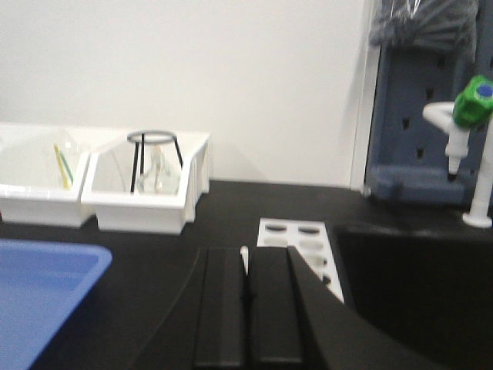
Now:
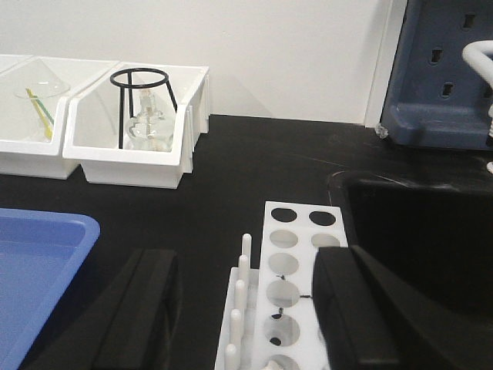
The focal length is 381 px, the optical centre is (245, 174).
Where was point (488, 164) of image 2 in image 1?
[462, 216]
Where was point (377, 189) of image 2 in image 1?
[363, 234]
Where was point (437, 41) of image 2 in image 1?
[406, 112]
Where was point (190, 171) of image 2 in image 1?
[192, 220]
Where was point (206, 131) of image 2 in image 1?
[207, 190]
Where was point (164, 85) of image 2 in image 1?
[172, 144]
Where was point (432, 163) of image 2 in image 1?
[412, 215]
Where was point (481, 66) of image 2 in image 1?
[437, 120]
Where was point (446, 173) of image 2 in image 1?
[425, 223]
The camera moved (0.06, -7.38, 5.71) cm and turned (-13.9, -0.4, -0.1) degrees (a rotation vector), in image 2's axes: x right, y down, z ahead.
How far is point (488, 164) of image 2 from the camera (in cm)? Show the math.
Match in image 1: (462, 216)
Lens distortion: small
Without the rotation = (462, 216) rotated by (13.9, 0.4, 0.1) degrees = (466, 123)
Disparity in y = 123 - 164 = -41 px
Pixels from centre = 123 - 174 = -51 px
Depth = (focal length · move down - pixels from centre · move ahead) / disparity = (381 · (-7.38) - (-51) · 5.71) / (-41) = (-2811.78 - (-291.21)) / (-41) = -2520.57 / (-41) = 61.5 cm
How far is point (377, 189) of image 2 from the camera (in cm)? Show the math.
Match in image 1: (363, 234)
Lens distortion: small
Without the rotation = (363, 234) rotated by (13.9, 0.4, 0.1) degrees = (365, 141)
Disparity in y = 141 - 189 = -48 px
Pixels from centre = 141 - 174 = -33 px
Depth = (focal length · move down - pixels from centre · move ahead) / disparity = (381 · (-7.38) - (-33) · 5.71) / (-48) = (-2811.78 - (-188.43)) / (-48) = -2623.35 / (-48) = 54.7 cm
